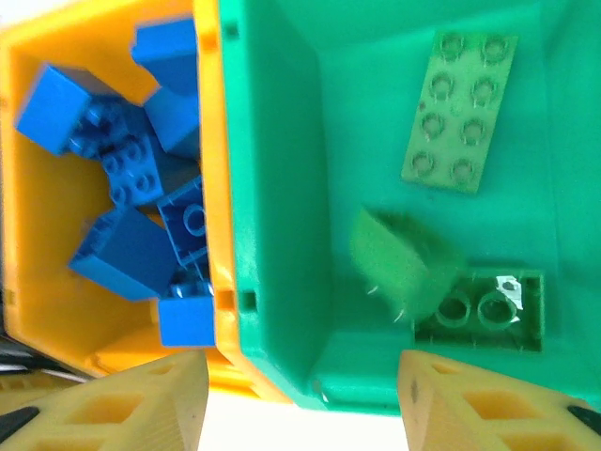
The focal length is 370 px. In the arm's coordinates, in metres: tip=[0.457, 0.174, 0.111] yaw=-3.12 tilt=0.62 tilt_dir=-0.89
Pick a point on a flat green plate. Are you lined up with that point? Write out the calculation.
Flat green plate: at (461, 112)
Spot straight below the gripper: (376, 308)
Offset right in the picture ≈ 0.039 m
Offset up in the picture ≈ 0.084 m
Picture right, in the arm's axes = (cos(yaw), sin(yaw)) = (cos(-3.12), sin(-3.12)) = (-1.000, -0.022)
Picture up, in the arm's axes = (-sin(yaw), cos(yaw)) = (0.022, -1.000)
Move = offset right × picture right + offset up × picture up = 0.039 × (-1.000, -0.022) + 0.084 × (0.022, -1.000) = (-0.037, -0.085) m
New position = tip + move = (0.457, 0.174) + (-0.037, -0.085) = (0.420, 0.089) m
Length of the move = √((-0.037)² + (-0.085)²) = 0.093 m
Lined up (within 0.02 m)? 0.093 ≥ 0.02, so no
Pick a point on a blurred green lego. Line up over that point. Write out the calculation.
Blurred green lego: at (404, 263)
Spot straight below the gripper: (376, 308)
Offset right in the picture ≈ 0.018 m
Offset up in the picture ≈ 0.024 m
Picture right, in the arm's axes = (cos(yaw), sin(yaw)) = (cos(-3.12), sin(-3.12)) = (-1.000, -0.022)
Picture up, in the arm's axes = (-sin(yaw), cos(yaw)) = (0.022, -1.000)
Move = offset right × picture right + offset up × picture up = 0.018 × (-1.000, -0.022) + 0.024 × (0.022, -1.000) = (-0.017, -0.024) m
New position = tip + move = (0.457, 0.174) + (-0.017, -0.024) = (0.440, 0.150) m
Length of the move = √((-0.017)² + (-0.024)²) = 0.029 m
Lined up before moving (within 0.02 m)? 0.029 ≥ 0.02, so no
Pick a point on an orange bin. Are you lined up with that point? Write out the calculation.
Orange bin: at (28, 235)
Spot straight below the gripper: (376, 308)
Offset right in the picture ≈ -0.145 m
Offset up in the picture ≈ 0.034 m
Picture right, in the arm's axes = (cos(yaw), sin(yaw)) = (cos(-3.12), sin(-3.12)) = (-1.000, -0.022)
Picture up, in the arm's axes = (-sin(yaw), cos(yaw)) = (0.022, -1.000)
Move = offset right × picture right + offset up × picture up = -0.145 × (-1.000, -0.022) + 0.034 × (0.022, -1.000) = (0.146, -0.031) m
New position = tip + move = (0.457, 0.174) + (0.146, -0.031) = (0.603, 0.143) m
Length of the move = √(0.146² + (-0.031)²) = 0.149 m
Lined up (within 0.02 m)? 0.149 ≥ 0.02, so no
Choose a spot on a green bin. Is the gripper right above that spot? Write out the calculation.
Green bin: at (272, 187)
Spot straight below the gripper: (376, 308)
Offset right in the picture ≈ -0.022 m
Offset up in the picture ≈ 0.050 m
Picture right, in the arm's axes = (cos(yaw), sin(yaw)) = (cos(-3.12), sin(-3.12)) = (-1.000, -0.022)
Picture up, in the arm's axes = (-sin(yaw), cos(yaw)) = (0.022, -1.000)
Move = offset right × picture right + offset up × picture up = -0.022 × (-1.000, -0.022) + 0.050 × (0.022, -1.000) = (0.023, -0.050) m
New position = tip + move = (0.457, 0.174) + (0.023, -0.050) = (0.480, 0.124) m
Length of the move = √(0.023² + (-0.050)²) = 0.055 m
Lined up (within 0.02 m)? 0.055 ≥ 0.02, so no
